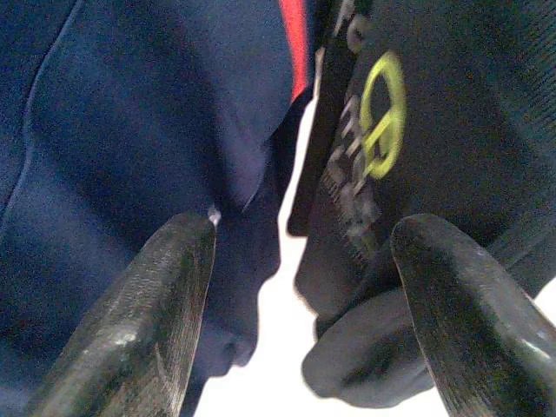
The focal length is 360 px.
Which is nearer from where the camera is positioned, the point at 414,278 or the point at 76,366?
the point at 76,366

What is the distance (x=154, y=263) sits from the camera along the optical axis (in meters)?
0.07

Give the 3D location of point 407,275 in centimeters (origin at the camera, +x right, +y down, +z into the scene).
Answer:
(3.3, 1.7, 9.2)

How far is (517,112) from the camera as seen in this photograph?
0.08m

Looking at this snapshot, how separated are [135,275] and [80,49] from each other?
3.16 inches

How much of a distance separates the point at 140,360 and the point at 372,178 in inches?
5.93

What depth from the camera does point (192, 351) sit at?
0.08 meters

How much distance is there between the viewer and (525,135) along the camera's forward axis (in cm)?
8.1

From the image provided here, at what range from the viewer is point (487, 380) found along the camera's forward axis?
0.06m

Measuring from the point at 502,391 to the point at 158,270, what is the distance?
62mm

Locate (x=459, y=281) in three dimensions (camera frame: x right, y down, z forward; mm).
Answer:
(35, 14, 68)

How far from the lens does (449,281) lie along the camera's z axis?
0.07 meters

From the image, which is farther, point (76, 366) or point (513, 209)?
point (513, 209)

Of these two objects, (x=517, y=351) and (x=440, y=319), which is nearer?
(x=517, y=351)

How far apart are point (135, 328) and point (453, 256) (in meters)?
0.06

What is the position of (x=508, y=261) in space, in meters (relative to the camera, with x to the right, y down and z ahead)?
(0.063, 0.015, 0.096)

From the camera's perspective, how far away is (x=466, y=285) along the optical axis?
66mm

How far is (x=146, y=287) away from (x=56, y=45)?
8.4cm

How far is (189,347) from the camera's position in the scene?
0.08 metres

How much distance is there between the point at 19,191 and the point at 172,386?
0.09 metres

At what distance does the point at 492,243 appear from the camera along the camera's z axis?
96mm
